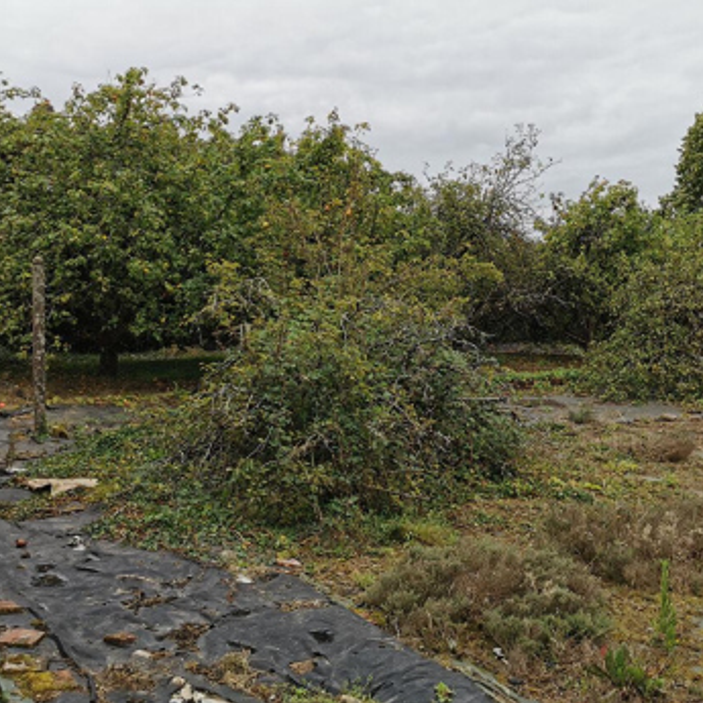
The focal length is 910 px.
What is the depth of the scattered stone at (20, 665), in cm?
357.2
